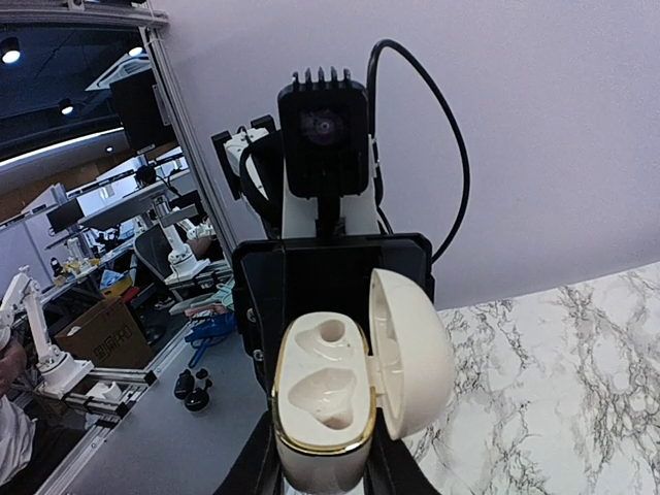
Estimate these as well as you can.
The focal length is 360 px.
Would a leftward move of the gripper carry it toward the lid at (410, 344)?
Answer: No.
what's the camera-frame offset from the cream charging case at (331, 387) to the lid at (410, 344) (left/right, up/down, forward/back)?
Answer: 17 millimeters right; 11 millimeters up; 4 millimeters back.
